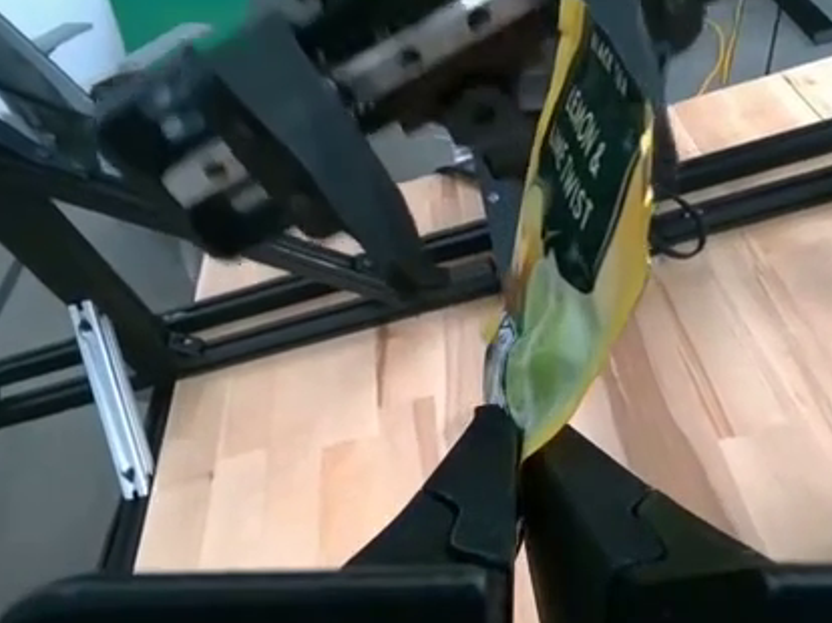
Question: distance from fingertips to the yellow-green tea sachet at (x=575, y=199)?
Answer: About 1.5 inches from the yellow-green tea sachet at (x=575, y=199).

